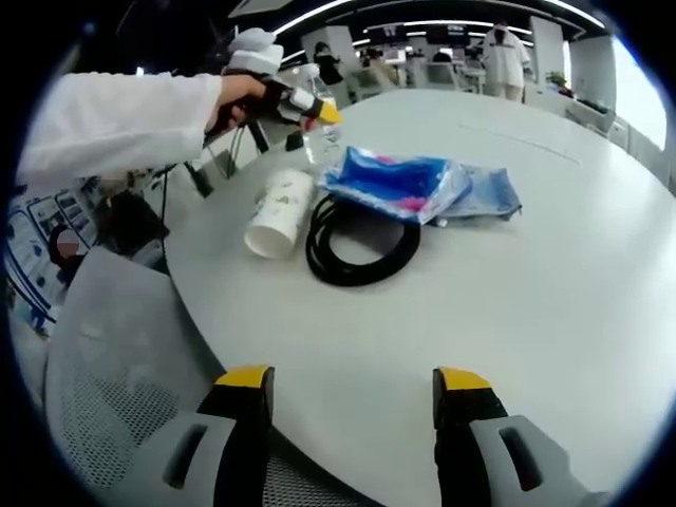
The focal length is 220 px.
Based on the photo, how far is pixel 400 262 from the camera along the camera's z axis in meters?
0.18

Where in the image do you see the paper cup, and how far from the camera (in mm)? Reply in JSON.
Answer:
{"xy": [277, 211], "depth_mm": 198}

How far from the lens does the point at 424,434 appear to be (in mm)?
102

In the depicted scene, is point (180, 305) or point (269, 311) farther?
point (180, 305)

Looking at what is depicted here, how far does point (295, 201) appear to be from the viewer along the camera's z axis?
212mm

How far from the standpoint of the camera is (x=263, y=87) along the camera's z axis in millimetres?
188

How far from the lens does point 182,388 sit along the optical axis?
0.510 ft

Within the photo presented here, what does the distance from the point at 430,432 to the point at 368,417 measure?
0.137 ft

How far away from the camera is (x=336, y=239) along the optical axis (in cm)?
22.8

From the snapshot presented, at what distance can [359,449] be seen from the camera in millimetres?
105

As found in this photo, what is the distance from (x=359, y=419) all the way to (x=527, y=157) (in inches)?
17.15

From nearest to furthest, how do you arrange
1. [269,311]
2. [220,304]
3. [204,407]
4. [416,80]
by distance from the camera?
[204,407], [269,311], [220,304], [416,80]

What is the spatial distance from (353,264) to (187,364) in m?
0.21

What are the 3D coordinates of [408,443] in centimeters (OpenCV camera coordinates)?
(3.7, 11.0, 10.1)

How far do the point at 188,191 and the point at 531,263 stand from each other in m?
1.86

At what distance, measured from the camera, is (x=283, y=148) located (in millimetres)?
498

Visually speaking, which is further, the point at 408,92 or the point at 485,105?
the point at 408,92

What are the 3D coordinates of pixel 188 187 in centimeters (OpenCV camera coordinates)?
(-119.6, -57.2, 128.5)
